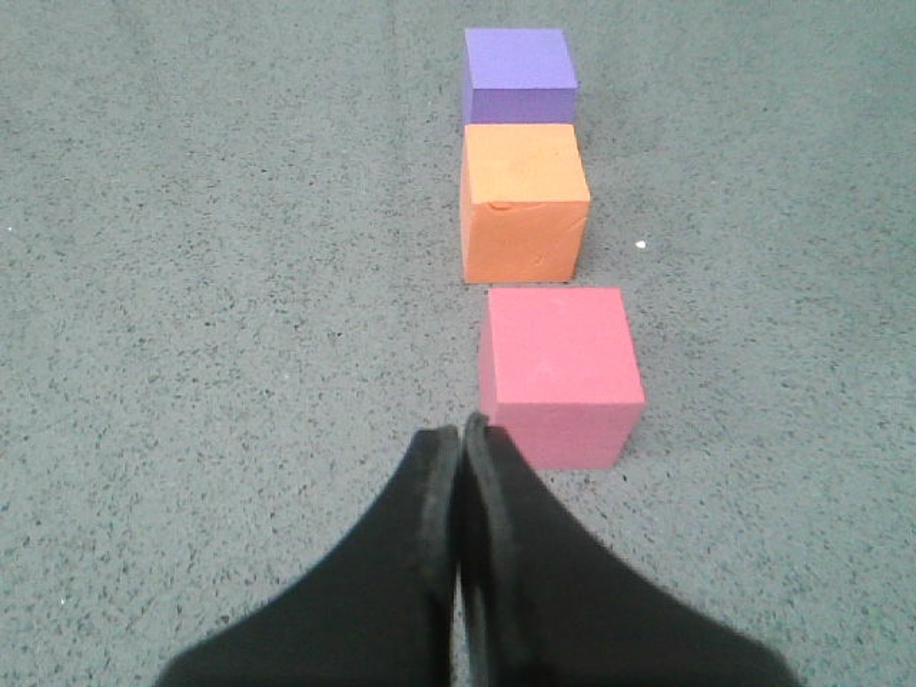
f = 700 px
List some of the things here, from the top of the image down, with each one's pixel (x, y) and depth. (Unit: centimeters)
purple cube: [511, 75], 40.7 cm
orange cube: [525, 193], 34.3 cm
pink cube: [558, 369], 28.2 cm

